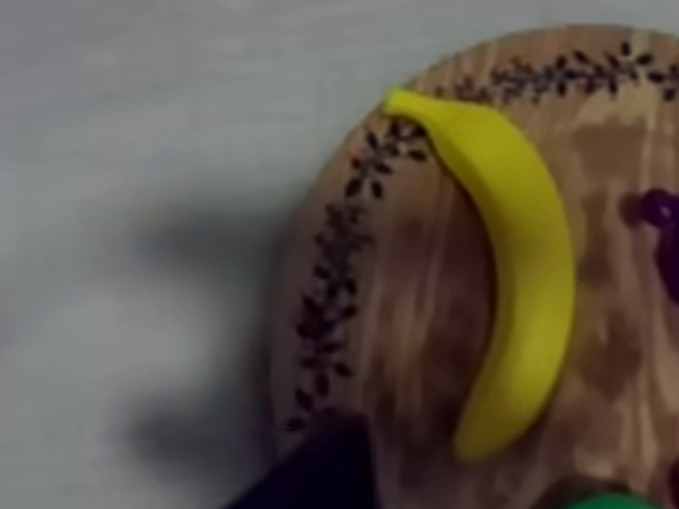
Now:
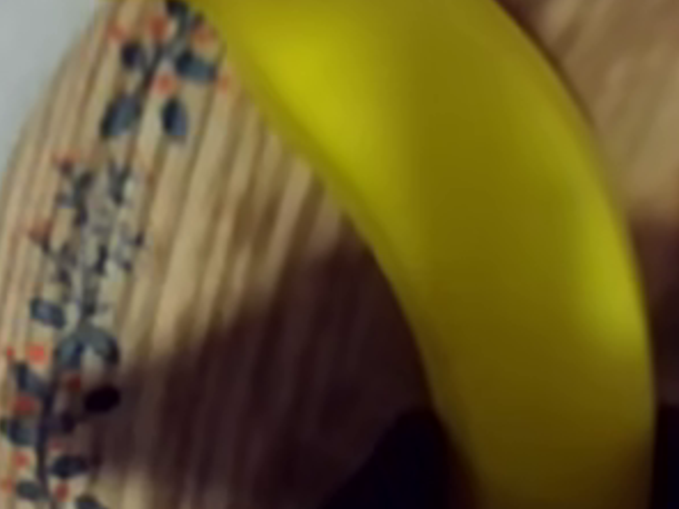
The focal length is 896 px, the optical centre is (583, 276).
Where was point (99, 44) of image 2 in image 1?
[340, 162]
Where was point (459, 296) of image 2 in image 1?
[513, 225]
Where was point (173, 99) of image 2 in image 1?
[373, 184]
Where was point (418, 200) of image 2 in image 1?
[493, 193]
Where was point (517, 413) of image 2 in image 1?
[540, 266]
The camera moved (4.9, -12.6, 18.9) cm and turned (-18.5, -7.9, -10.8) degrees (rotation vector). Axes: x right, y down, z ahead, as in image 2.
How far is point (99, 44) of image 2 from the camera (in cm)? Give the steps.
Same point in image 1: (340, 162)
Lens distortion: too large to triangulate
Depth ~ 12.7 cm
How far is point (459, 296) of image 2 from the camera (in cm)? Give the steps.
Same point in image 1: (513, 225)
Lens distortion: small
With the camera's turn undone = (513, 225) rotated by (18.5, 7.9, 10.8) degrees = (677, -82)
Disparity in y = -82 - 296 = -378 px
Pixels from centre = -82 - 276 = -358 px
Depth = (focal length * move down - pixels from centre * move ahead) / disparity = (896 * (-12.6) - (-358) * 18.9) / (-378) = (-11289.6 - (-6766.2)) / (-378) = -4523.4 / (-378) = 12.0 cm
